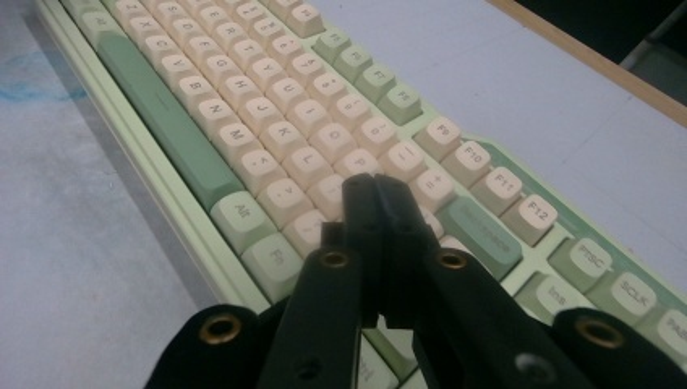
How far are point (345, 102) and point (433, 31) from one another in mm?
186

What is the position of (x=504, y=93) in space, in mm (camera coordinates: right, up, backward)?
(128, 80, -277)

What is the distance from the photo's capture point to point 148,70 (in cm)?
17.2

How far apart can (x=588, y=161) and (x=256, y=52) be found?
9.27 inches

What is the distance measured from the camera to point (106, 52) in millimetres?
175

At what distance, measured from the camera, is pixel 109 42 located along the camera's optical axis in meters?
0.178

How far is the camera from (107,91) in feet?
0.556

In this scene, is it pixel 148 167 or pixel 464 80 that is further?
pixel 464 80

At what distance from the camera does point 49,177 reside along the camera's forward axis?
159 mm

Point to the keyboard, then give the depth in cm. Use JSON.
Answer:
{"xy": [268, 122], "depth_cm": 16.6}

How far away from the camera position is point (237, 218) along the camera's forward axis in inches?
5.29

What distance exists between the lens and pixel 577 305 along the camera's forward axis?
134mm

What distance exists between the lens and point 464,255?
7.4 cm

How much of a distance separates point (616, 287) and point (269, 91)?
0.176m

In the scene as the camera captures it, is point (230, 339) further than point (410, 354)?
No

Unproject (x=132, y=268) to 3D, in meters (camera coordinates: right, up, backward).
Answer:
(-0.086, -0.030, -0.143)

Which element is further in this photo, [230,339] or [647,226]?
[647,226]

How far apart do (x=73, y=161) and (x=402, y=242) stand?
169 mm
